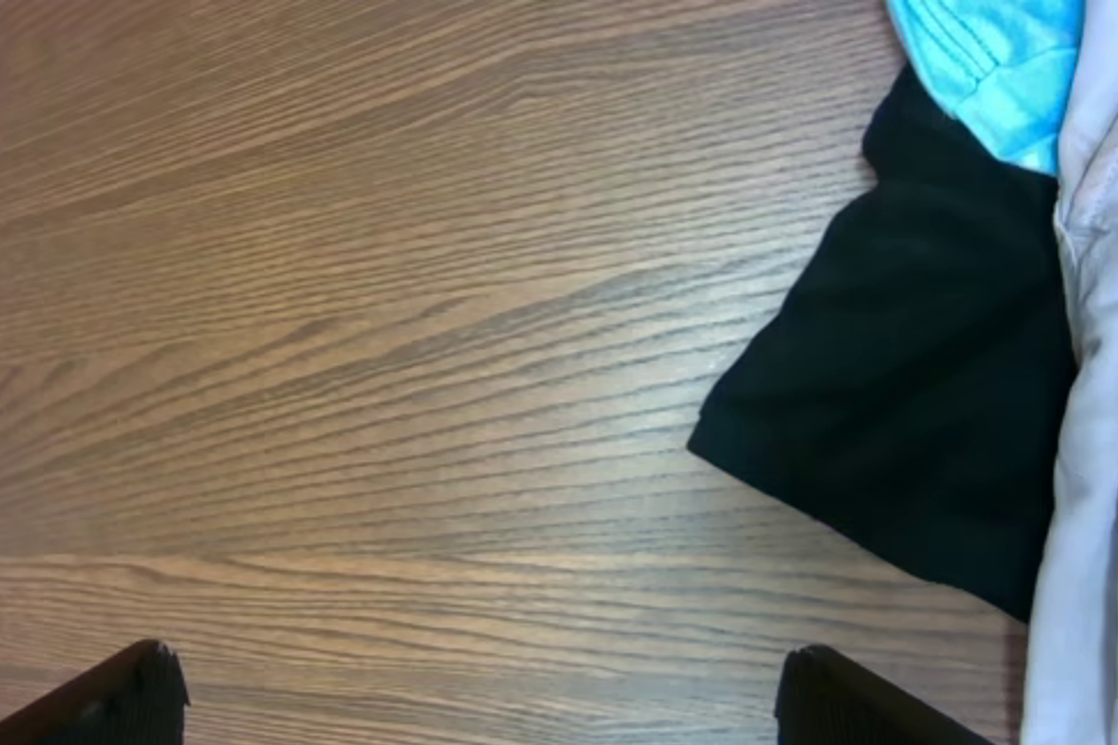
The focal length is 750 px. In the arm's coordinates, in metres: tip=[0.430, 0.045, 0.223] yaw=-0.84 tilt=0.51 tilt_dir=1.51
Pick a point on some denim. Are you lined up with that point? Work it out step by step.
Denim: pixel (994, 49)
Spot straight below the gripper: (687, 460)
Error right in the picture ≈ 0.098 m
Error up in the picture ≈ 0.143 m
Picture right, in the arm's axes = (cos(yaw), sin(yaw)) = (cos(-0.84), sin(-0.84)) = (0.667, -0.745)
Picture up, in the arm's axes = (-sin(yaw), cos(yaw)) = (0.745, 0.667)
Move = error right × picture right + error up × picture up = 0.098 × (0.667, -0.745) + 0.143 × (0.745, 0.667) = (0.172, 0.022) m
New position = tip + move = (0.430, 0.045) + (0.172, 0.022) = (0.602, 0.067) m
Length of the move = √(0.172² + 0.022²) = 0.173 m
Lined up (within 0.02 m)? 0.173 ≥ 0.02, so no
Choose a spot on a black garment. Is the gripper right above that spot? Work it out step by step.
Black garment: pixel (882, 415)
Spot straight below the gripper: (687, 460)
Error right in the picture ≈ 0.070 m
Error up in the picture ≈ 0.022 m
Picture right, in the arm's axes = (cos(yaw), sin(yaw)) = (cos(-0.84), sin(-0.84)) = (0.667, -0.745)
Picture up, in the arm's axes = (-sin(yaw), cos(yaw)) = (0.745, 0.667)
Move = error right × picture right + error up × picture up = 0.070 × (0.667, -0.745) + 0.022 × (0.745, 0.667) = (0.063, -0.037) m
New position = tip + move = (0.430, 0.045) + (0.063, -0.037) = (0.493, 0.008) m
Length of the move = √(0.063² + (-0.037)²) = 0.073 m
Lined up (within 0.02 m)? 0.073 ≥ 0.02, so no
